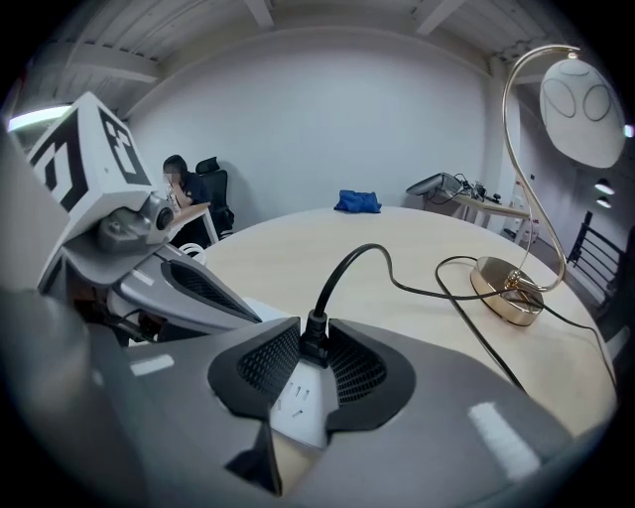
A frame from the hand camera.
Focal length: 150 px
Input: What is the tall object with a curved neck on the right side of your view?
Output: A gold table lamp
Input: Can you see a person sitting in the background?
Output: Yes, someone is sitting at a desk in the background on the left.
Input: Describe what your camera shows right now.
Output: Your gripper is holding a black plug on a cable over a pale round table with a gold lamp and a crumpled blue item on it, while a person sits at a desk in the background near a plain wall.
Input: what depth is the black plug near (316,336) at
Output: 10.1 cm
